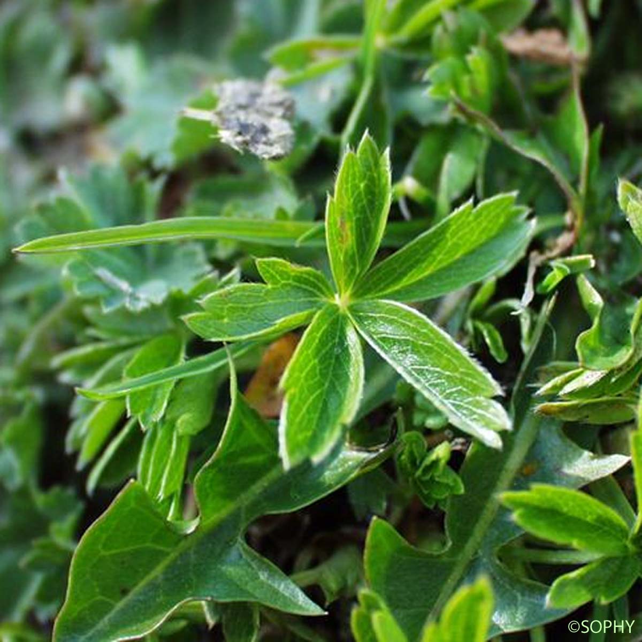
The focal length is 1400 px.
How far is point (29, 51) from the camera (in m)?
0.205
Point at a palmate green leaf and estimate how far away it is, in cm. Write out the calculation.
Position in the image: (120, 264)
Edge pixels: (62, 185), (170, 293)
Span in the image = √((170 − 62)² + (293 − 185)²) = 153 px
Real span ≈ 1.7 cm
Depth = focal length × real span ÷ span in the image = 1400 × 1.7 ÷ 153 = 15.6 cm
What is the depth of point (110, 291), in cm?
14.7
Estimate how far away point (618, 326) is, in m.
0.136
